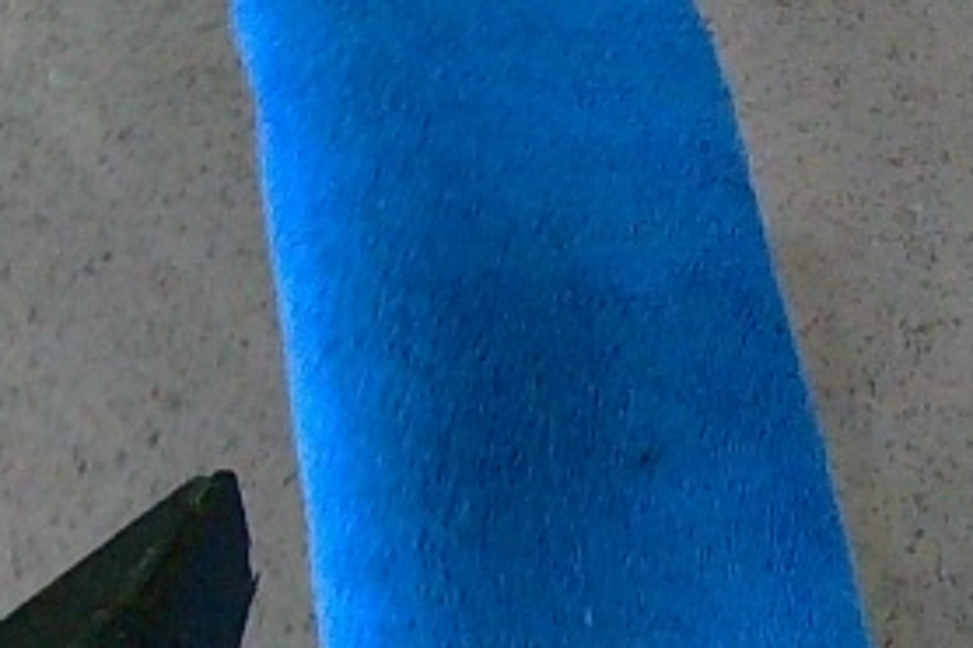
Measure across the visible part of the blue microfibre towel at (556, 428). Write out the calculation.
Physical size ≈ 8.7 cm
Endpoints: (304, 465), (806, 393)
Apparent size = √((806 − 304)² + (465 − 393)²) = 507 px
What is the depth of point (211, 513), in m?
0.09
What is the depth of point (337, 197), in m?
0.24
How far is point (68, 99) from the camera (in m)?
0.43
